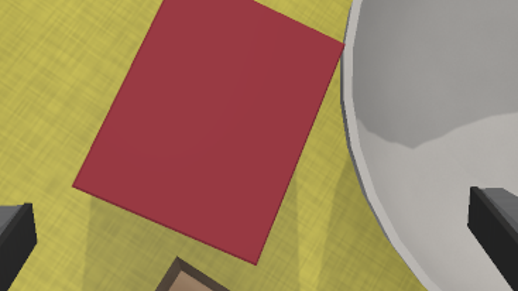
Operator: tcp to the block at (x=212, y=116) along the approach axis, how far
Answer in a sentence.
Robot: Measured along the approach axis, the fingertips are short of the block at (x=212, y=116) by 62mm.
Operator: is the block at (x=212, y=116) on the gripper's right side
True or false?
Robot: false
